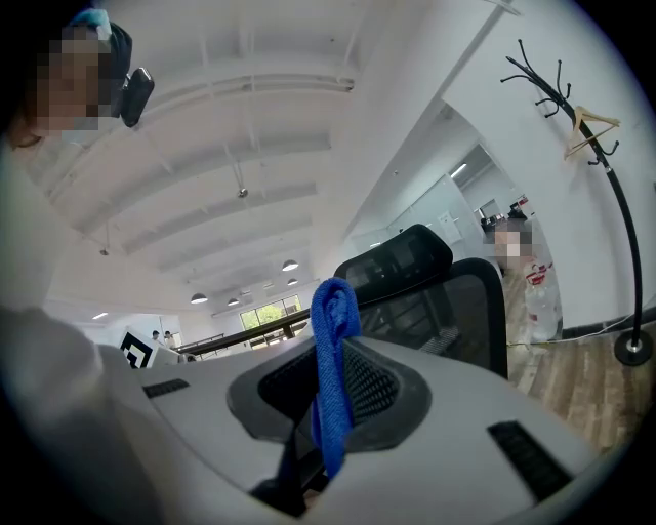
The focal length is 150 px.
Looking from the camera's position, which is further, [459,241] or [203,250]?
[203,250]

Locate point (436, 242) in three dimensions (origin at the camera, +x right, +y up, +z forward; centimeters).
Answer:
(25.0, 4.4, 33.1)

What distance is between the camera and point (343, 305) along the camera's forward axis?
0.336ft

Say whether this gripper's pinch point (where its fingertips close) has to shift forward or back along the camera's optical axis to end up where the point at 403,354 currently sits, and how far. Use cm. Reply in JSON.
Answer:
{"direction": "back", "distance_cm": 3.8}

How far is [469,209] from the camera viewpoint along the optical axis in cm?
234.8

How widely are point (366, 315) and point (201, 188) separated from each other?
3.659 meters

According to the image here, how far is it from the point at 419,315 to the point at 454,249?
3562mm

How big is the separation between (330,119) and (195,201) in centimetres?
313.6

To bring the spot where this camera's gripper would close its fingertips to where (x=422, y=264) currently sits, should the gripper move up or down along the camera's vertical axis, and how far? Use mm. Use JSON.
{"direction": "up", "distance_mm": 45}

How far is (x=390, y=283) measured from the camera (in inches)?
17.11

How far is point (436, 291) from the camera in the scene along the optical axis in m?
0.367

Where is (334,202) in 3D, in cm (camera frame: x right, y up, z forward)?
(5.7, 127.3, 325.7)

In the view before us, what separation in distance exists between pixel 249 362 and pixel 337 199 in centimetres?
331.4

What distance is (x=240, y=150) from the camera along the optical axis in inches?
80.82

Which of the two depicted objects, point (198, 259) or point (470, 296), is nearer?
point (470, 296)

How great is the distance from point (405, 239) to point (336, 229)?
329.8 cm

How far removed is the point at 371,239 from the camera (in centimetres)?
455.8

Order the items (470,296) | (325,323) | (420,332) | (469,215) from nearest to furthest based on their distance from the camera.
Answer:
1. (325,323)
2. (470,296)
3. (420,332)
4. (469,215)

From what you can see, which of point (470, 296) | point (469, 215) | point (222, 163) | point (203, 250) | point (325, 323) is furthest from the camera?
point (203, 250)

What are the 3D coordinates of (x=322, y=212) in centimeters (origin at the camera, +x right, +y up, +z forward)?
(-26.8, 133.6, 418.5)

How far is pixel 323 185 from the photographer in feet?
11.364

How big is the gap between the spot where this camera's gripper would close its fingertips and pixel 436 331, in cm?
39.8

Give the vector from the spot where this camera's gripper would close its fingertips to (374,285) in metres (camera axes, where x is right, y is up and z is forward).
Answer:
(0.136, -0.022, 0.353)

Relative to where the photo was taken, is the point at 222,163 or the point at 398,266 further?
the point at 222,163

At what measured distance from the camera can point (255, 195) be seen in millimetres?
3189

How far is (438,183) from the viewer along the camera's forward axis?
2.761m

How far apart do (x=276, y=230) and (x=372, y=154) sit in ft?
12.025
